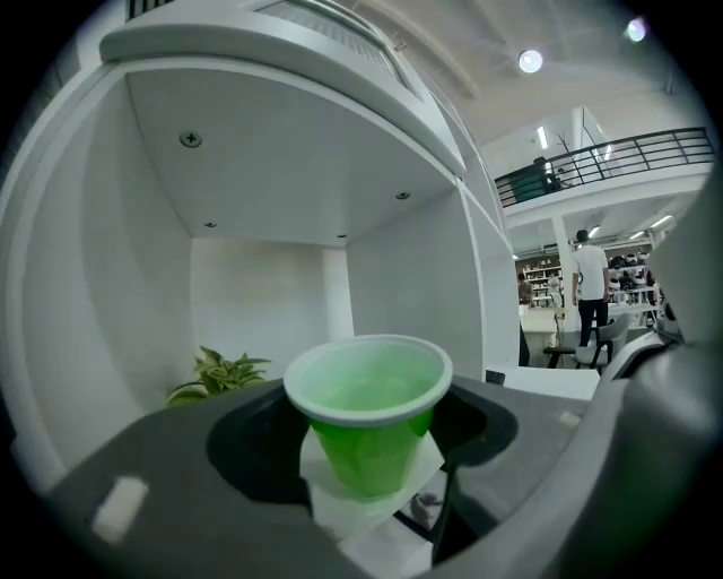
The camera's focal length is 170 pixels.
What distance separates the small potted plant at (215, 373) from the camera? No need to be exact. 104 mm.
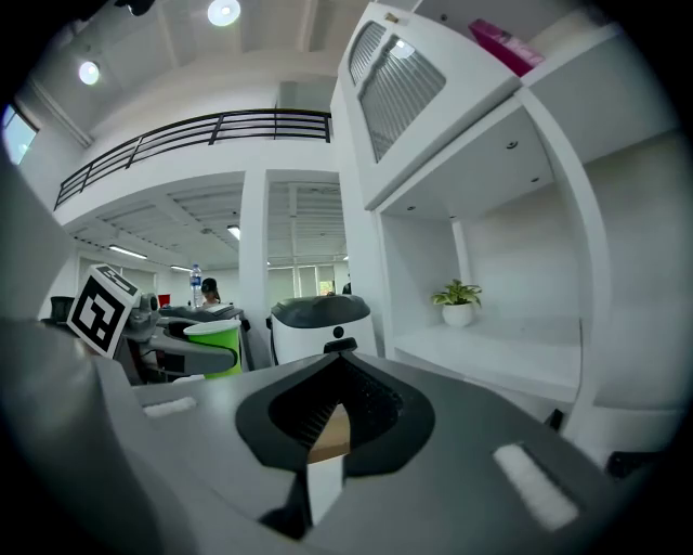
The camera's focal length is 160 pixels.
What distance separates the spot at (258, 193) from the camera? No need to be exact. 1334 mm.
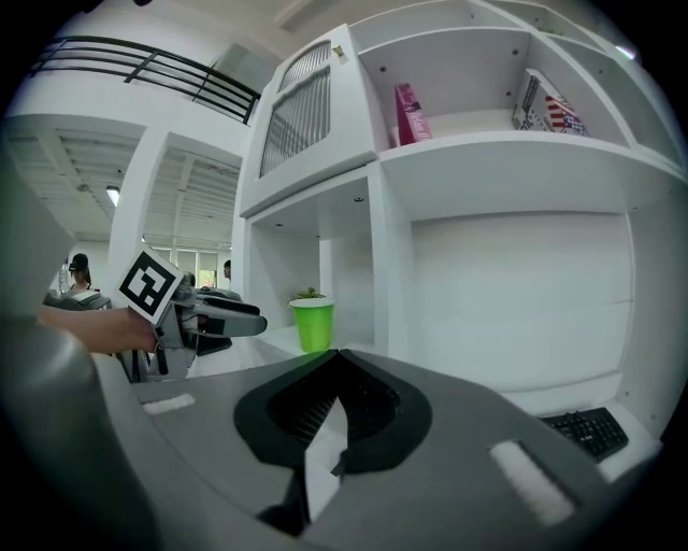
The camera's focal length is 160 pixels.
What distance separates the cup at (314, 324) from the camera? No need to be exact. 226 mm.
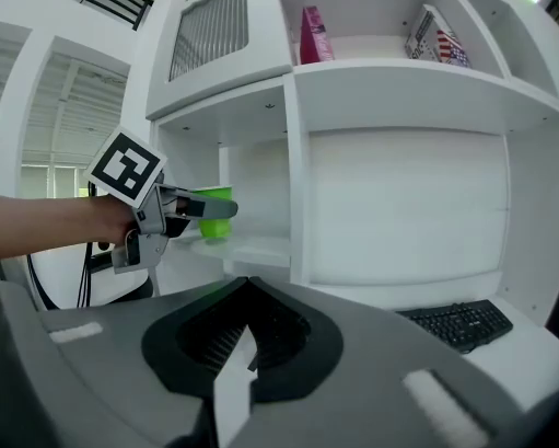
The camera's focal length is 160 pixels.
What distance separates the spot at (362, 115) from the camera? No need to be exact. 297 mm.
